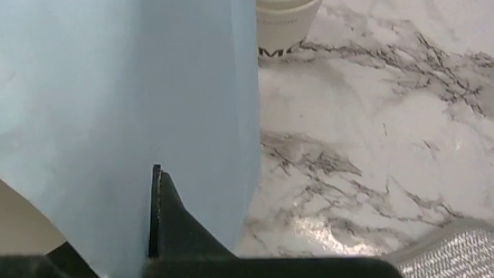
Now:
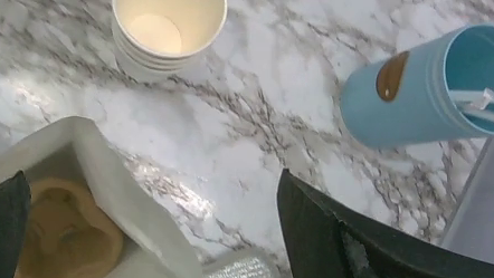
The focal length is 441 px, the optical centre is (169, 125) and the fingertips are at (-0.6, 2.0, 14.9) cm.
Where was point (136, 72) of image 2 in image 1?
[269, 37]
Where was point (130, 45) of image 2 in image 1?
out of view
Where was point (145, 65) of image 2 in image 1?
[278, 4]
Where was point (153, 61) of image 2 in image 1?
out of view
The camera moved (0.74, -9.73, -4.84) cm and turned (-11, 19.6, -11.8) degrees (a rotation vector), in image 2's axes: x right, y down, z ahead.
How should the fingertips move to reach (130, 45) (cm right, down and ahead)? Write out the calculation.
Match in image 1: out of view, so can't triangulate
Estimated depth ~ 33.9 cm
Right of the camera = (x - centre x) * depth / focal length = (130 - 169) * 33.9 / 441 = -3.0 cm
Down from the camera = (y - centre y) * depth / focal length = (45 - 125) * 33.9 / 441 = -6.1 cm
From the fingertips = (right, down, depth) - fingertips = (-3.0, -6.1, 33.9) - (-0.6, 2.0, 14.9) = (-2.4, -8.1, 19.0) cm
Between the fingers? no
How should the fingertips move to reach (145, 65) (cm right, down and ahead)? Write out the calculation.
Match in image 1: (278, 4)
Lens distortion: small
Without the rotation = (278, 4) rotated by (11, -19.6, 11.8) degrees = (160, -76)
Parallax in y = -76 - 65 = -141 px
Pixels from centre = -76 - 125 = -201 px
Depth = (focal length * move down - pixels from centre * move ahead) / parallax = (441 * (-9.73) - (-201) * (-4.84)) / (-141) = (-4290.93 - 972.84) / (-141) = -5263.77 / (-141) = 37.3 cm
Right of the camera = (x - centre x) * depth / focal length = (145 - 169) * 37.3 / 441 = -2.0 cm
Down from the camera = (y - centre y) * depth / focal length = (65 - 125) * 37.3 / 441 = -5.1 cm
From the fingertips = (right, down, depth) - fingertips = (-2.0, -5.1, 37.3) - (-0.6, 2.0, 14.9) = (-1.4, -7.1, 22.4) cm
Between the fingers? no
